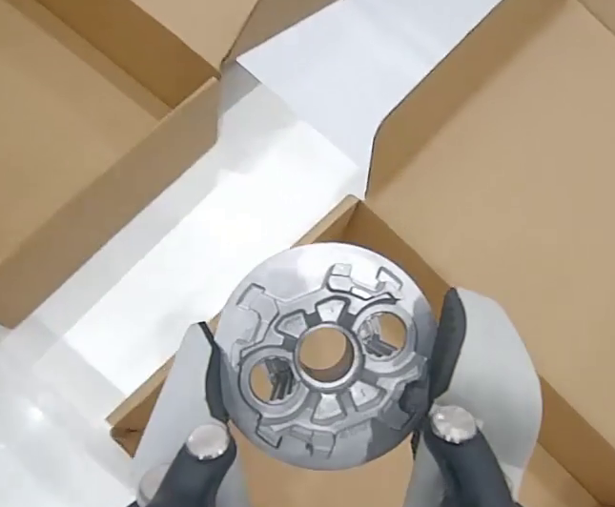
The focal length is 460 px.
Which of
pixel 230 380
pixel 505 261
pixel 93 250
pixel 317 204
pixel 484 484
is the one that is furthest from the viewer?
pixel 317 204

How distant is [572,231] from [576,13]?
0.479 ft

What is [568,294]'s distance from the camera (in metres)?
0.29

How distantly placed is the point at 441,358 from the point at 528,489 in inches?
12.11

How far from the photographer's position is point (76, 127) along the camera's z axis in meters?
0.37

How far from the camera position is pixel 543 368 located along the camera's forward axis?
0.934ft

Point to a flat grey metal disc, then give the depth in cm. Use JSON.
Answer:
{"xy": [330, 417], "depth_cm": 11.5}

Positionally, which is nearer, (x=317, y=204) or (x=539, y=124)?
(x=539, y=124)

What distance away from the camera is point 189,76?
0.35m

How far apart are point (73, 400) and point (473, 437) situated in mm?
302

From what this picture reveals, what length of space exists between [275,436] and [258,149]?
1.032ft

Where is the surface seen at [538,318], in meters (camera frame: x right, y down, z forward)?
(0.153, 0.045, 0.288)

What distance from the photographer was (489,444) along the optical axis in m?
0.08

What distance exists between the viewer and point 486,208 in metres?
0.30

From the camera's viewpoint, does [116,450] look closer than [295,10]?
Yes

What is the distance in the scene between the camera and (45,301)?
0.33m

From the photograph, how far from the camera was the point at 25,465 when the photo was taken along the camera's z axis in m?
0.29

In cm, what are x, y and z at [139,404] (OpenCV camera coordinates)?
(-9.2, 8.4, 25.1)
